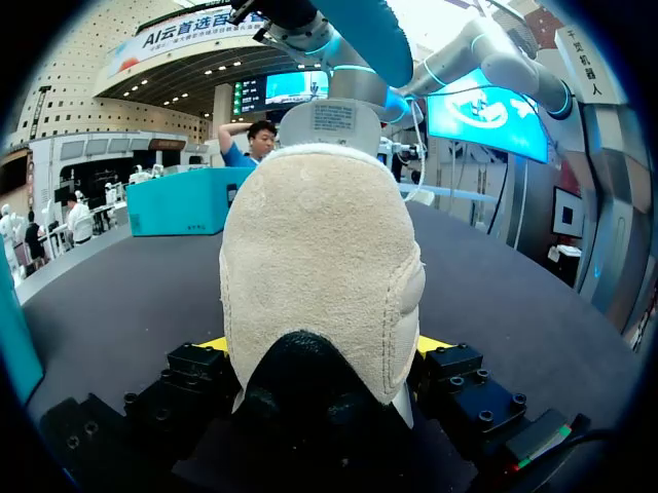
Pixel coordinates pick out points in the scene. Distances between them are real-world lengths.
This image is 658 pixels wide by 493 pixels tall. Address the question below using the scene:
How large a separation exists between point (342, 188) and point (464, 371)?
0.265 ft

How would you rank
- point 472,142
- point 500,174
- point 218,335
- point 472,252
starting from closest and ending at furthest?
point 218,335
point 472,252
point 472,142
point 500,174

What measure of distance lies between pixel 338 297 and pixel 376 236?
22 mm

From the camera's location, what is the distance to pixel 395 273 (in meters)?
0.067

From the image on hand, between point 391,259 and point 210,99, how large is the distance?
25.278 feet

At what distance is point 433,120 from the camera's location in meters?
1.178

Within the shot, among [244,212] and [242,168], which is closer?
[244,212]

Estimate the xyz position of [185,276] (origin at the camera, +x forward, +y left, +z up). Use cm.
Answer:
(23.4, 18.0, -3.2)

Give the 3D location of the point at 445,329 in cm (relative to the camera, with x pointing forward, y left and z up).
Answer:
(15.4, -9.9, -6.5)

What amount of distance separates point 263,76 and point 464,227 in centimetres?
660.1

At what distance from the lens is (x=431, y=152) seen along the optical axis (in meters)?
4.287

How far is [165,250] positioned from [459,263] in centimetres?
50.2

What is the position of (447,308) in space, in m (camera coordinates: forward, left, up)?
(0.180, -0.115, -0.054)

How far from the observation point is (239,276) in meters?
0.068

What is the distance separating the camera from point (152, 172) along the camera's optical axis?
407.4cm

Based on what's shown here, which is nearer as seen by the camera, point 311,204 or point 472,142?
point 311,204

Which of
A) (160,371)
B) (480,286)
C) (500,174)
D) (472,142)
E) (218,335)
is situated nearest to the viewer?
(160,371)

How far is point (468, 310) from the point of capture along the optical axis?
173 mm

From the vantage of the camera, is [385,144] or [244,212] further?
[385,144]

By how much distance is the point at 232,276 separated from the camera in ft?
0.228

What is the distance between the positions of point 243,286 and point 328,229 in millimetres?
33

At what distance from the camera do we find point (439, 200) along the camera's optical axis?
3.912 metres

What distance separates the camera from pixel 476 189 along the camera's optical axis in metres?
3.087
